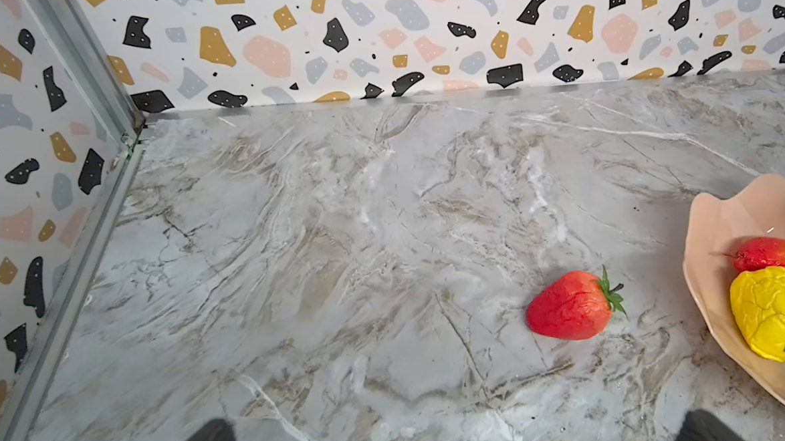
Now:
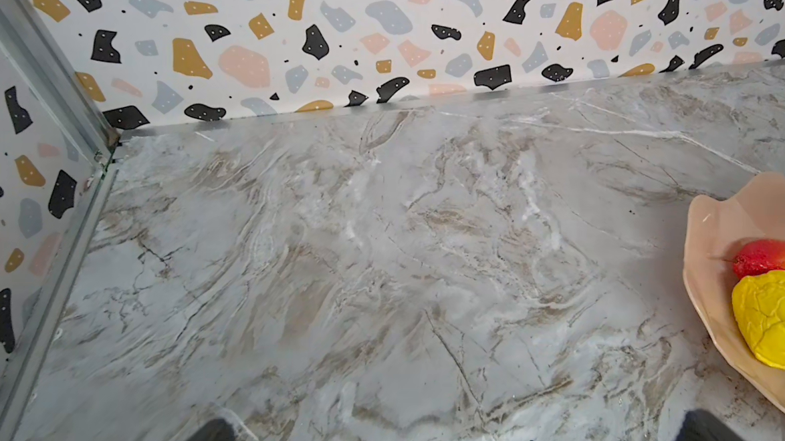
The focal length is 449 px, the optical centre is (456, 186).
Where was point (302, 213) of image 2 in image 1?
[319, 197]
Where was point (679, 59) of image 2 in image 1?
[688, 65]
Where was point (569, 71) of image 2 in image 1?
[579, 72]
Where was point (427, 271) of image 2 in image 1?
[437, 256]
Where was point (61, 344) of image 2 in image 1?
[91, 309]
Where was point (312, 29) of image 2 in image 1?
[333, 22]
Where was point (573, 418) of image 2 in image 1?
[573, 398]
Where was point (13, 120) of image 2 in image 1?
[50, 98]
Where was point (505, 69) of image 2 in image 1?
[517, 68]
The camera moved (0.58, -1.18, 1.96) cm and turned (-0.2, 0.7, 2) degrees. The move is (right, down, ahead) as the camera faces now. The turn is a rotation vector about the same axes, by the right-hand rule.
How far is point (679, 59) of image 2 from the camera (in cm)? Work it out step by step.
Match in image 1: (688, 65)
Lens distortion: small, but non-square pixels can throw off triangulation
Depth by eye ≈ 71.1 cm
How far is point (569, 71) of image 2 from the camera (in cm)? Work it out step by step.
Match in image 1: (579, 72)
Lens distortion: small
Without the rotation = (579, 72) rotated by (0.2, -0.7, -2) degrees = (569, 67)
Disparity in y = 67 - 71 = -4 px, too small to triangulate
Depth by eye ≈ 68.4 cm
